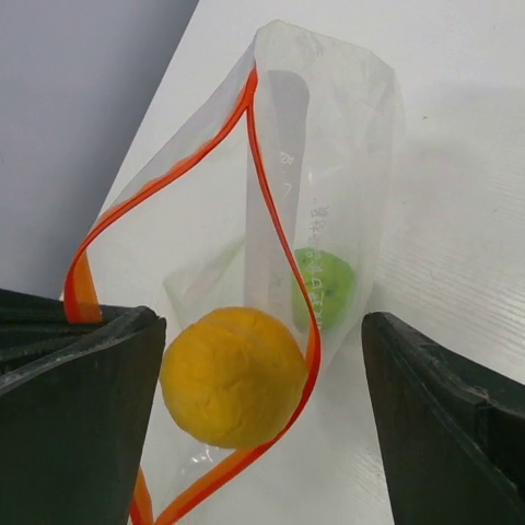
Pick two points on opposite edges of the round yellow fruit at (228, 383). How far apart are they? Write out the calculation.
True span ≈ 5.7 cm
Opposite edges: (183, 429), (285, 327)
Span in the image = √((285 − 183)² + (429 − 327)²) = 144 px
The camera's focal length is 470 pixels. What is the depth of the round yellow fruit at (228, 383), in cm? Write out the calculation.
Depth = focal length × true span / span in the image = 470 × 5.7 / 144 = 18.6 cm
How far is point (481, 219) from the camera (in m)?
0.35
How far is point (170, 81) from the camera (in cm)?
59.7
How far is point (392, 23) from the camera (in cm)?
44.0
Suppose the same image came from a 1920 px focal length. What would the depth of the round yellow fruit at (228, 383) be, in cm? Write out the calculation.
Depth = focal length × true span / span in the image = 1920 × 5.7 / 144 = 76.0 cm
